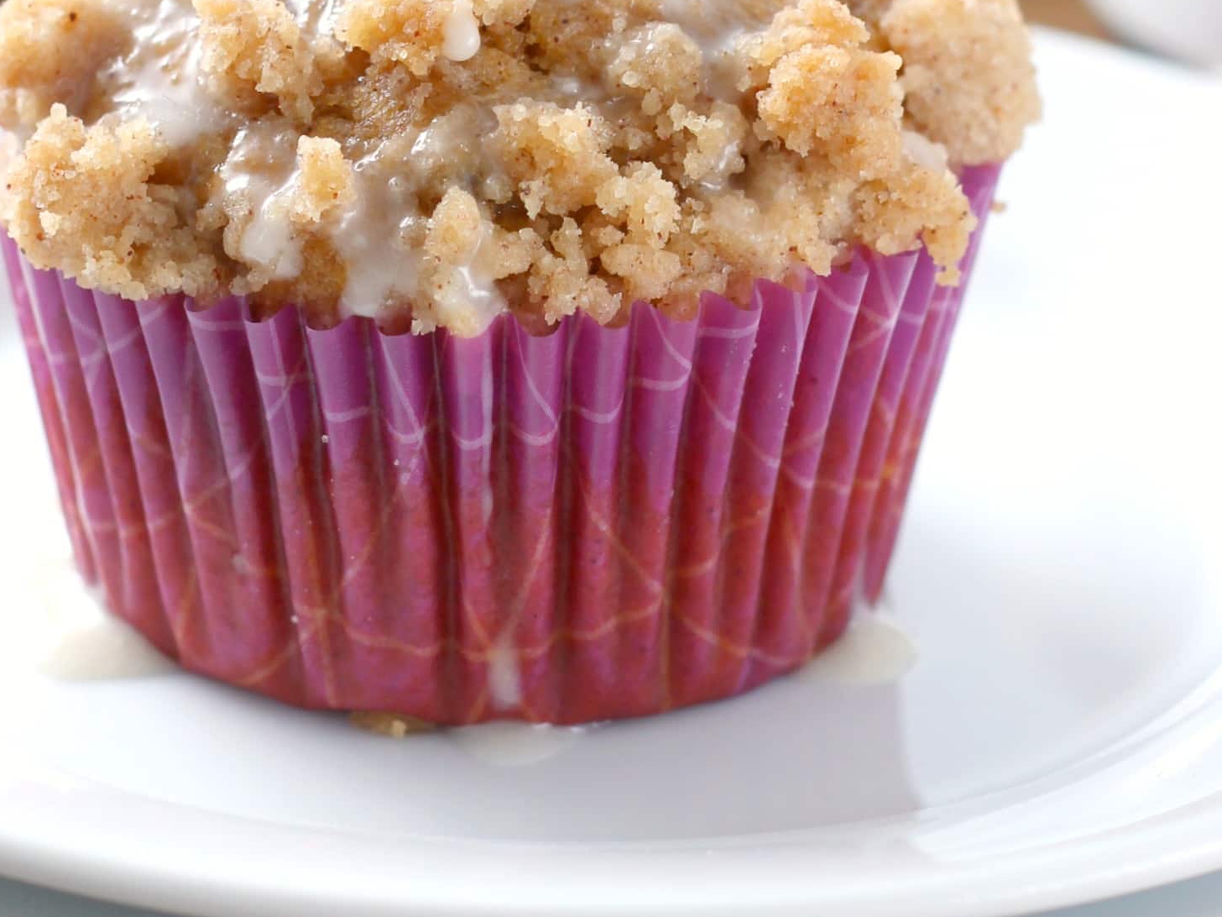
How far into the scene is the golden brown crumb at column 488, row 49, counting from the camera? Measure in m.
0.286 meters.
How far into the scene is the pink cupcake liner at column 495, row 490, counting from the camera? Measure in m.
0.292 meters.
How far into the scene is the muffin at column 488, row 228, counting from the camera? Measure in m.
0.280 meters.
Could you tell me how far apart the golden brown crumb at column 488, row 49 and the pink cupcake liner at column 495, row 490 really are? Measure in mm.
31 millimeters.
